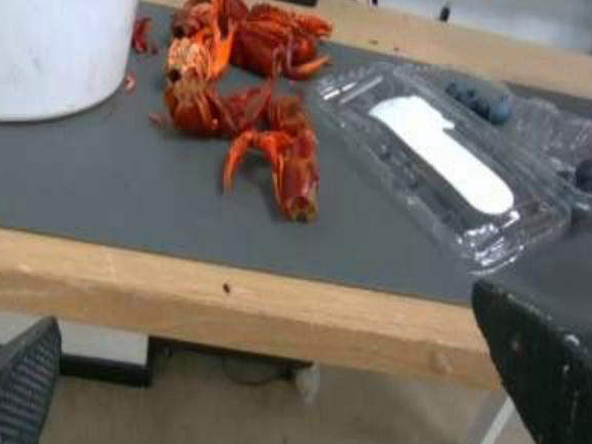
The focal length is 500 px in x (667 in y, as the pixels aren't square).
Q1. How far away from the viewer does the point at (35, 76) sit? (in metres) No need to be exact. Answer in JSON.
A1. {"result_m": 0.30}

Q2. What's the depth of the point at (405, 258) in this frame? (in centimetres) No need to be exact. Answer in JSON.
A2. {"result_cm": 32}

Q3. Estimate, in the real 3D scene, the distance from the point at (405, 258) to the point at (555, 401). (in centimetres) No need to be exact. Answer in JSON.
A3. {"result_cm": 23}

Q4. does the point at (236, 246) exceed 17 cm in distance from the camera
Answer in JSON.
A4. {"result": true}

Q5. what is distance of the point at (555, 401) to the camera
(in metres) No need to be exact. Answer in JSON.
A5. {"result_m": 0.10}

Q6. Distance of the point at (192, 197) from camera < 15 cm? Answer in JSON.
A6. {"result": false}

